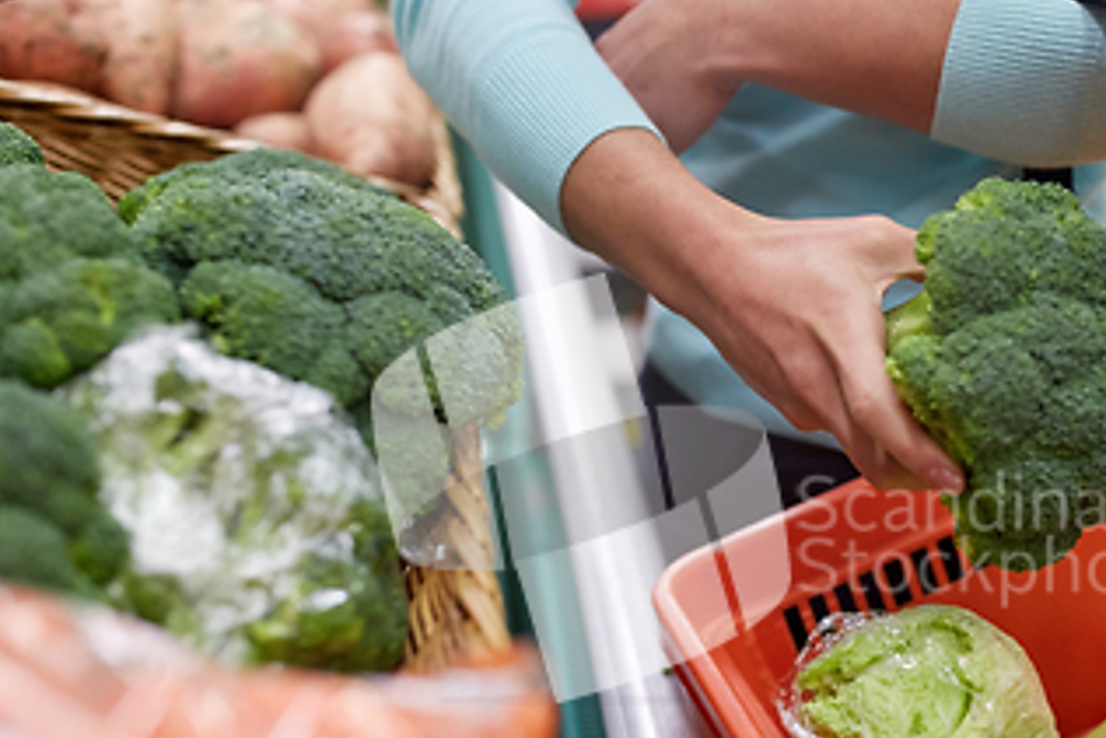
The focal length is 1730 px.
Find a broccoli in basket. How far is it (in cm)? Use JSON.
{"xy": [1037, 365], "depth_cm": 77.1}
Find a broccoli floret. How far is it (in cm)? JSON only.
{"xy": [337, 271], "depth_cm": 67.5}
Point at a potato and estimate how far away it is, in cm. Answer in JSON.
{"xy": [134, 33], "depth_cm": 127.5}
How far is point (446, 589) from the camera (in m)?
0.671
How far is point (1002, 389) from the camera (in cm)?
75.7
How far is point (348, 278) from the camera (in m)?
0.676
